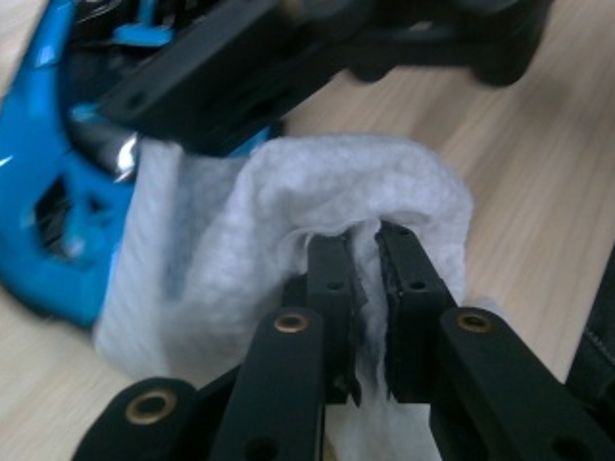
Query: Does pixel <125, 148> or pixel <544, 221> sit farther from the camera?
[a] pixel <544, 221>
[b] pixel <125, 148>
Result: a
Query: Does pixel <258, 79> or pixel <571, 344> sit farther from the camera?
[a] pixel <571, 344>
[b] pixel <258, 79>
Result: a
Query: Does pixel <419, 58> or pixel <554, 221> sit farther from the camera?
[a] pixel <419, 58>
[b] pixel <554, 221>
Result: b
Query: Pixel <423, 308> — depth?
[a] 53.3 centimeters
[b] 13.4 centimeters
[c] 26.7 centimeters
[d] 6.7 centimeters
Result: d
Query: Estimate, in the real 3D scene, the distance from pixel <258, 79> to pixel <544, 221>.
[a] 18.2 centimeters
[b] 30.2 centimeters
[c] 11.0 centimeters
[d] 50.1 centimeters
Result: c
